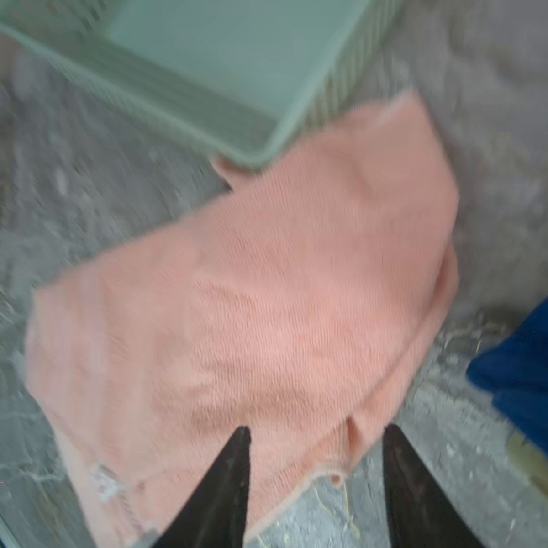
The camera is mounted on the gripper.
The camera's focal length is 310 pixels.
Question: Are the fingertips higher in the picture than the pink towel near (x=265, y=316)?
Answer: No

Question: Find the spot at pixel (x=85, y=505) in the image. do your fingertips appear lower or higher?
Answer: Higher

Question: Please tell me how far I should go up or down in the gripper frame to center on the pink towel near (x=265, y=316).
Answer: Down: 3.5 centimeters

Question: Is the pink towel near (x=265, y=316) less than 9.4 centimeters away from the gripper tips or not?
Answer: No

